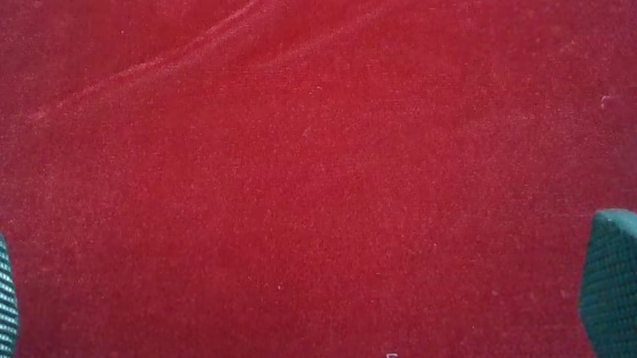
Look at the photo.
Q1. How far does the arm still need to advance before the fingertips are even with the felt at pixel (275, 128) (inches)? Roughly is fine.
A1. Around 11 inches

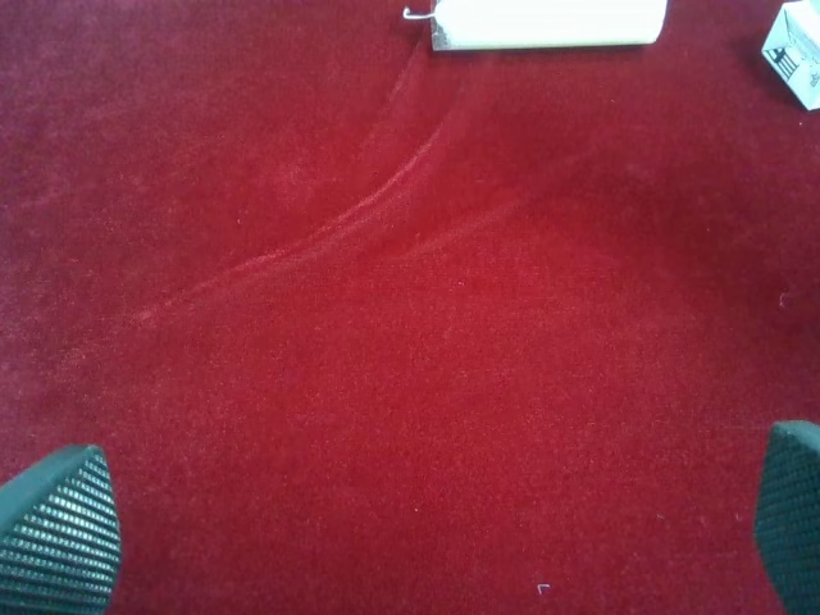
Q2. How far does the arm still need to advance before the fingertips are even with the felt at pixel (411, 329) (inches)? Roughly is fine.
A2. Around 11 inches

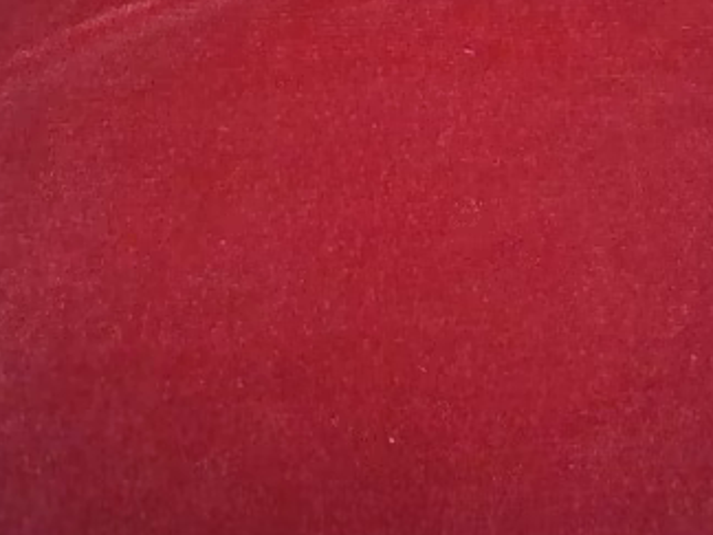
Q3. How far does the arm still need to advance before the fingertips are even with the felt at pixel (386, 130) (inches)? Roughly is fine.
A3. Around 11 inches

